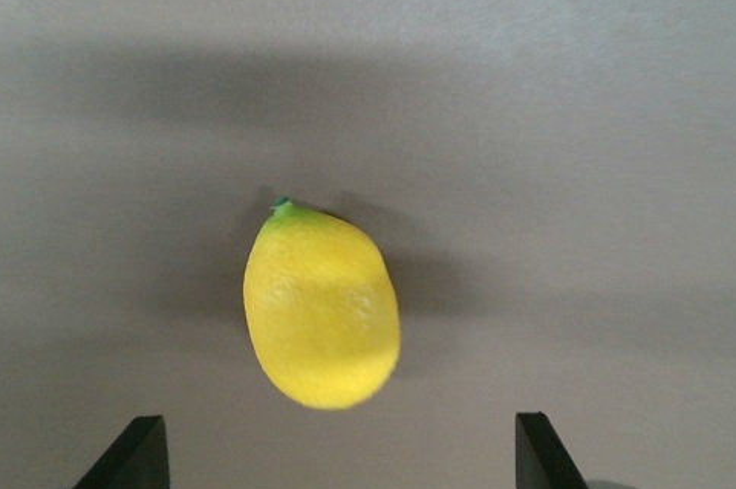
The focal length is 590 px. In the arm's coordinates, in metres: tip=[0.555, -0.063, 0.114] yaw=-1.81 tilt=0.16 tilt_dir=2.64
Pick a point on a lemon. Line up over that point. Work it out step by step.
Lemon: at (322, 306)
Going straight down, the gripper lands at: (358, 319)
Gap right in the picture: about -0.014 m
Gap up in the picture: about 0.006 m
Picture right, in the arm's axes = (cos(yaw), sin(yaw)) = (cos(-1.81), sin(-1.81)) = (-0.237, -0.972)
Picture up, in the arm's axes = (-sin(yaw), cos(yaw)) = (0.972, -0.237)
Move = gap right * picture right + gap up * picture up = -0.014 * (-0.237, -0.972) + 0.006 * (0.972, -0.237) = (0.009, 0.012) m
Goal = tip + move = (0.555, -0.063) + (0.009, 0.012) = (0.564, -0.051) m
Distance to move = sqrt(0.009^2 + 0.012^2) = 0.015 m
Already lined up (within 0.02 m)? 0.015 < 0.02, so yes
